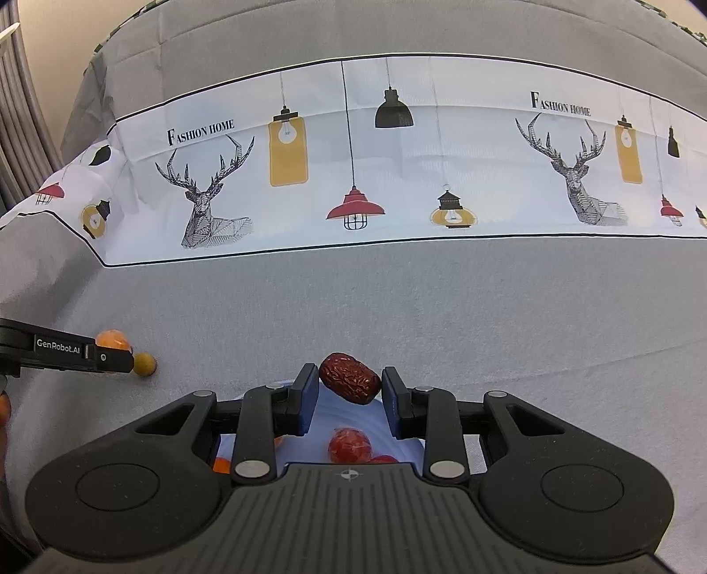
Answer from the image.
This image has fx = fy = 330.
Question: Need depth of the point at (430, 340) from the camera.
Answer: Close to 30.9 centimeters.

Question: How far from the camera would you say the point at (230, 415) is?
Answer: The depth is 8.5 centimeters.

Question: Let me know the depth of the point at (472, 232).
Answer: I'd estimate 41.2 centimeters.

